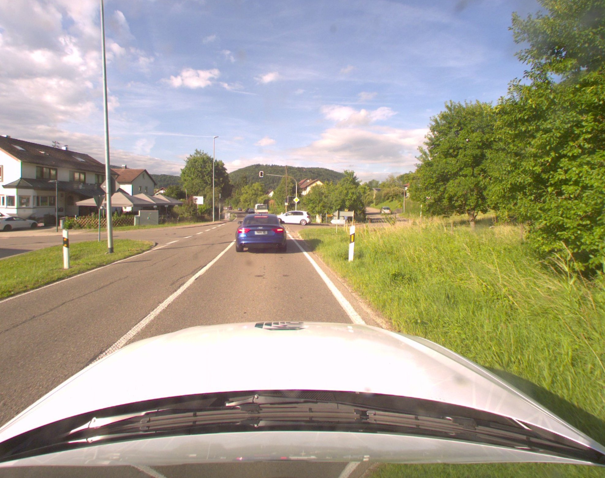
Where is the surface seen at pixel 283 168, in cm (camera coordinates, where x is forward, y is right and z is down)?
(5828, -391, -1387)

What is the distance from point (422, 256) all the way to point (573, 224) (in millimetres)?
2793

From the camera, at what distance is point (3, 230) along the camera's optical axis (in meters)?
25.0

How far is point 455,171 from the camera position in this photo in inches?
701

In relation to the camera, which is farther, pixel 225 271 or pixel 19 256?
pixel 19 256

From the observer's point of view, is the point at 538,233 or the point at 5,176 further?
the point at 5,176

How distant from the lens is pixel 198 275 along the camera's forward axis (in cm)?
678

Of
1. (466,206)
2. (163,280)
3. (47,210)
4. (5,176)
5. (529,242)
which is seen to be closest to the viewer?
(529,242)

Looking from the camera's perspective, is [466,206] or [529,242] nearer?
[529,242]

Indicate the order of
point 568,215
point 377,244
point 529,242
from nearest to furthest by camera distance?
point 568,215, point 529,242, point 377,244

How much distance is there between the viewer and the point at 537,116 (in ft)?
17.6

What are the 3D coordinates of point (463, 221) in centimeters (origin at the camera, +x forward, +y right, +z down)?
(2261, 1145, -132)

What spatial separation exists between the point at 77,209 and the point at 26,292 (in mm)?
37365

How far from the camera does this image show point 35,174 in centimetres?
3008

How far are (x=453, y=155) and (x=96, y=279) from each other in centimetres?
1995

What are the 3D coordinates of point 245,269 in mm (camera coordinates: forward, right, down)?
(7592, -1490, 751)

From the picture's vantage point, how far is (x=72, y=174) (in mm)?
35544

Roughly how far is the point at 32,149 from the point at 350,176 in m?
39.4

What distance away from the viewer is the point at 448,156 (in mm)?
19494

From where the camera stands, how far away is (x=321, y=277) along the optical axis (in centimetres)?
692

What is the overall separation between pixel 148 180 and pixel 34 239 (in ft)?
137

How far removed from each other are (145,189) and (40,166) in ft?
87.9

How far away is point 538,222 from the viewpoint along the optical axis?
5163mm
